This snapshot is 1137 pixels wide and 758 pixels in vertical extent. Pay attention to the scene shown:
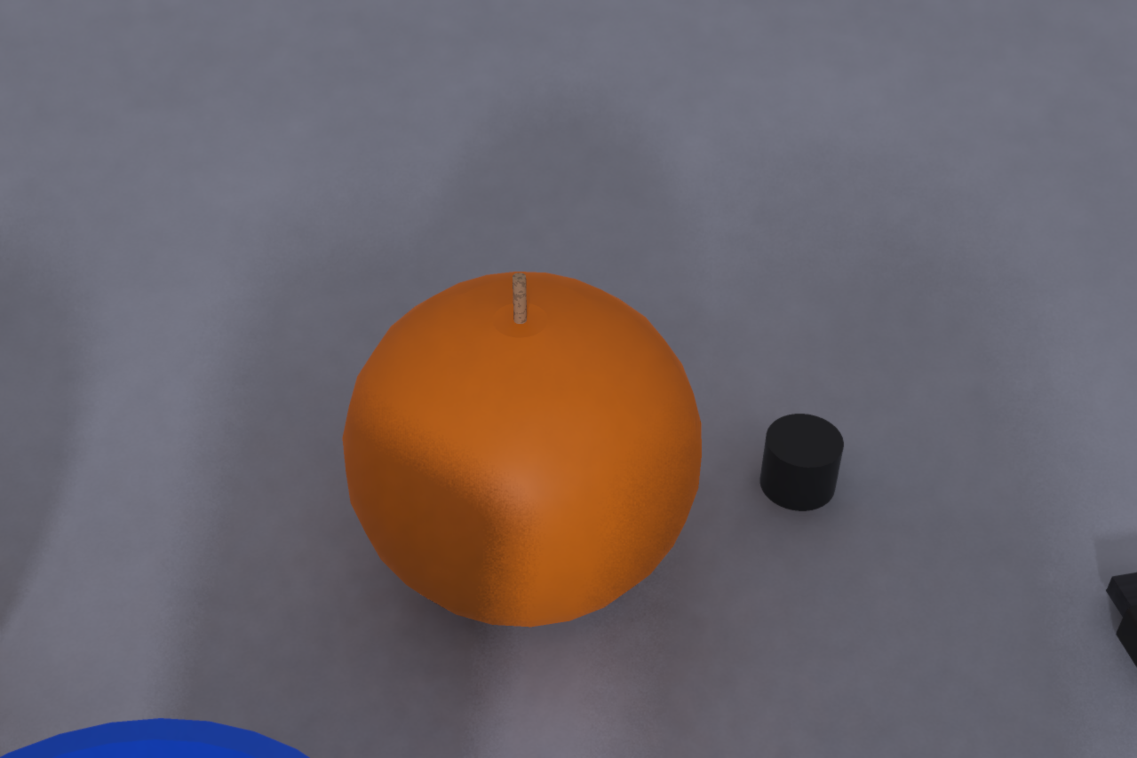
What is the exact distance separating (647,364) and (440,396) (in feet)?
0.131

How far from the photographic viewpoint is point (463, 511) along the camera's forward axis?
24.3 cm

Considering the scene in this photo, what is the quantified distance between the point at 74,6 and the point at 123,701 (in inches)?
12.36

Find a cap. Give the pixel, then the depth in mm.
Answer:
(801, 461), 300 mm

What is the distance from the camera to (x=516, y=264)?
14.88 inches

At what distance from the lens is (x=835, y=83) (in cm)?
45.4

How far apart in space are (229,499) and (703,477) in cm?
11.0

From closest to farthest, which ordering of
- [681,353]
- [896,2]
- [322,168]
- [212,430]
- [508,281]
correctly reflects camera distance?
[508,281], [212,430], [681,353], [322,168], [896,2]

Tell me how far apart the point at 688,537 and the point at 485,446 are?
0.256 ft

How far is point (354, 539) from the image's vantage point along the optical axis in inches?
11.89

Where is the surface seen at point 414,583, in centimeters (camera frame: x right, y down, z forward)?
(-3.0, 4.0, 26.2)

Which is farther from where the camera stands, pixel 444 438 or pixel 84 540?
pixel 84 540

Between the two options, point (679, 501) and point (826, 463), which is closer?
point (679, 501)

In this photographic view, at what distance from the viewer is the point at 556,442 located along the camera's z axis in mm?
242

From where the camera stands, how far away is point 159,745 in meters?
0.163

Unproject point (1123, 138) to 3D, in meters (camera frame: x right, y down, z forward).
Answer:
(0.176, -0.077, 0.429)

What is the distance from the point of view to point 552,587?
25.1 cm

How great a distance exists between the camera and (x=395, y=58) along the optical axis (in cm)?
46.6
